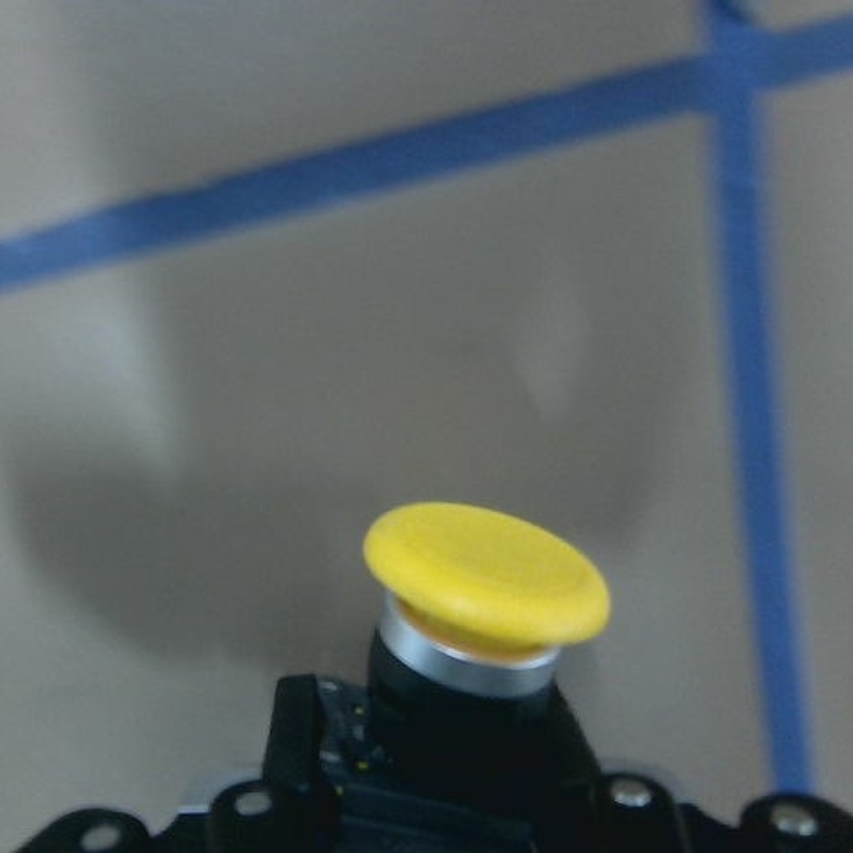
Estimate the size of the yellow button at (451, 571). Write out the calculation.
True size ≈ 4.2 cm
Opposite edges: (365, 547), (606, 616)
Apparent size = √((606 - 365)² + (616 - 547)²) = 251 px
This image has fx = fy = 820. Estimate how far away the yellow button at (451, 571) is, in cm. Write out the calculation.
Depth = focal length · true size / apparent size = 820 · 4.2 / 251 = 13.7 cm
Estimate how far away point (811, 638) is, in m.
0.181
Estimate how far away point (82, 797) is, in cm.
17.3
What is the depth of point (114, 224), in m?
0.151
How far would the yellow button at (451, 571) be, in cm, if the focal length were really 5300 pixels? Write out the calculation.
Depth = focal length · true size / apparent size = 5300 · 4.2 / 251 = 88.7 cm
